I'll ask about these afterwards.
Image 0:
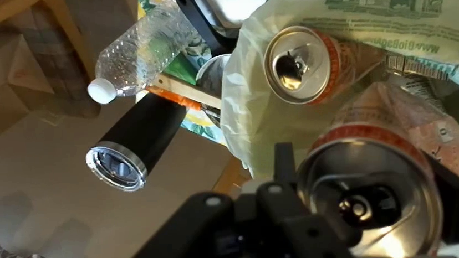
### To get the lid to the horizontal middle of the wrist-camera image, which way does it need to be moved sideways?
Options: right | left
right

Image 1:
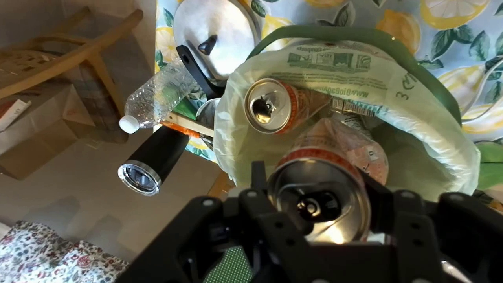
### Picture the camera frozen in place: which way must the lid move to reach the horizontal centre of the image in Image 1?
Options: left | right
right

